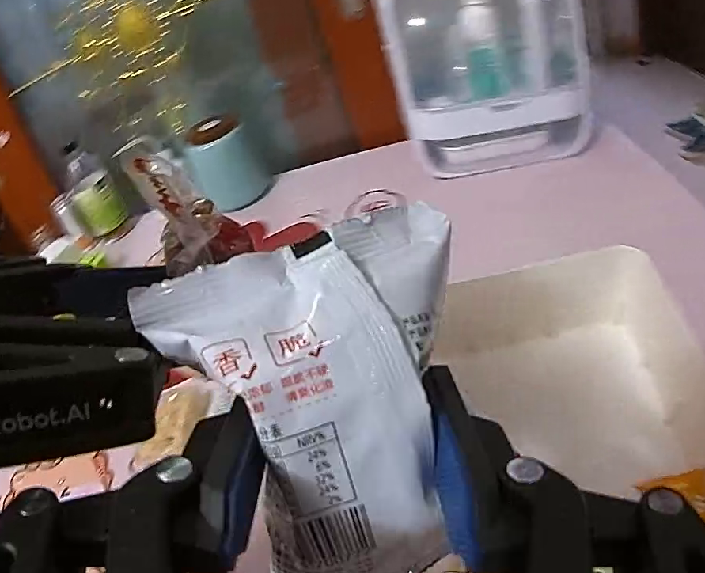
**Question:** Measured from the camera, is the spot at pixel (277,270) farther than the spot at pixel (617,168)?
A. Yes B. No
**Answer:** B.

**Question:** The spot at pixel (699,73) and the spot at pixel (555,202): which one is nearer to the camera?
A. the spot at pixel (555,202) B. the spot at pixel (699,73)
**Answer:** A.

**Question:** Guess how far the spot at pixel (175,127) is from the lens.
A. 77.9 centimeters B. 133.3 centimeters
**Answer:** A.

